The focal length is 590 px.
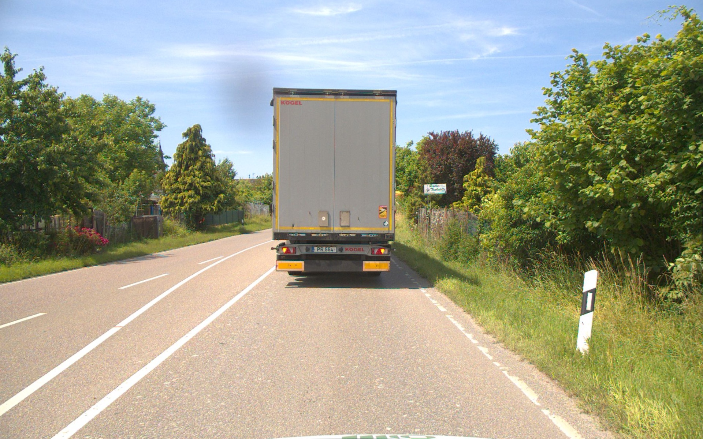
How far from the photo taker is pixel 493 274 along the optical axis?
47.3ft

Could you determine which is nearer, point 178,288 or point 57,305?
point 57,305

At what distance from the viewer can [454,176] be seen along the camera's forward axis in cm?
4214

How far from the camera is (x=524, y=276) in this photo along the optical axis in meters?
12.1

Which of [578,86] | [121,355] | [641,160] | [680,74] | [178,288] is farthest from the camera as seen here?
[178,288]

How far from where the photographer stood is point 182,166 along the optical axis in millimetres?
42899

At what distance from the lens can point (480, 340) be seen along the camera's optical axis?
7.33m

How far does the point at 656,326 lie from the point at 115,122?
54.6 m

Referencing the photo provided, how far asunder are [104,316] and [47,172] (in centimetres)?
1249

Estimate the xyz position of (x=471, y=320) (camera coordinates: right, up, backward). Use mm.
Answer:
(1674, -1458, -8653)

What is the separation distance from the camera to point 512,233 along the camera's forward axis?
12.2 m

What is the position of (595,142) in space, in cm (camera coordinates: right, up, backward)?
(350, 103, -869)

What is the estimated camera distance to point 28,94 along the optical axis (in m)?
19.3

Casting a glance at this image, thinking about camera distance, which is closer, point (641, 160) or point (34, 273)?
point (641, 160)

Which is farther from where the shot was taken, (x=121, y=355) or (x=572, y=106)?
(x=572, y=106)

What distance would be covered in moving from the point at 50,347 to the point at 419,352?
4.23 m

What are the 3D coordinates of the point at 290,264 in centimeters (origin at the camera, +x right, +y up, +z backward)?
(-136, -96, -1212)

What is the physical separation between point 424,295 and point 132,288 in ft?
19.6

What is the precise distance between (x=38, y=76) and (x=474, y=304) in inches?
681

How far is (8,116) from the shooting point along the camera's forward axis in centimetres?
1906

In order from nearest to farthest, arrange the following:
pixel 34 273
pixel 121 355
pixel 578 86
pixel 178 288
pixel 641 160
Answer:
1. pixel 121 355
2. pixel 641 160
3. pixel 578 86
4. pixel 178 288
5. pixel 34 273

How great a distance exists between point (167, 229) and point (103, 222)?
9562 mm

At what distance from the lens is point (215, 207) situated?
42.3 m
